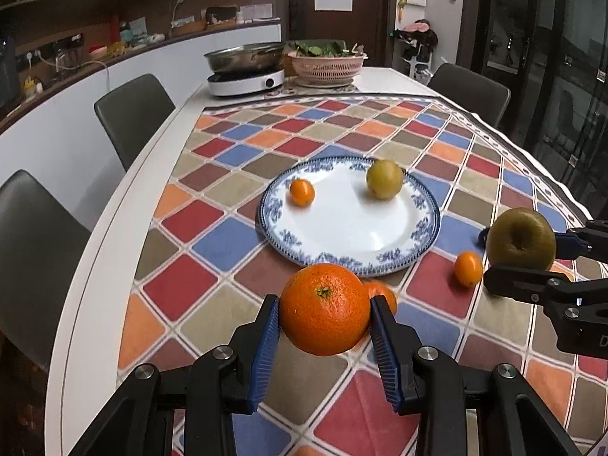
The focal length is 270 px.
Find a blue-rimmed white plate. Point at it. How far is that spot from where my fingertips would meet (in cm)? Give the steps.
Where the fingertips would meet: at (324, 304), depth ≈ 13.1 cm
Blue-rimmed white plate: at (350, 225), depth ≈ 31.2 cm
Ahead = object depth - fingertip depth = 31.2 - 13.1 = 18.1 cm
Right of the fingertips ≈ 3.0 cm
Down from the fingertips ≈ -4.4 cm
Distance = √(ahead² + right² + down²) = √(18.1² + 3.0² + (-4.4)²) = 18.9 cm
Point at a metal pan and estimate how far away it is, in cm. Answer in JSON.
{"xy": [245, 66], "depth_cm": 65.1}
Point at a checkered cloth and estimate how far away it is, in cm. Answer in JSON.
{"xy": [240, 243], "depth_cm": 29.5}
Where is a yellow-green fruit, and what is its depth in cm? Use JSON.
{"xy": [384, 179], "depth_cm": 32.1}
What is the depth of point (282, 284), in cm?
25.7
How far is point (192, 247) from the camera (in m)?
0.29
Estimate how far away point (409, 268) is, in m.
0.27
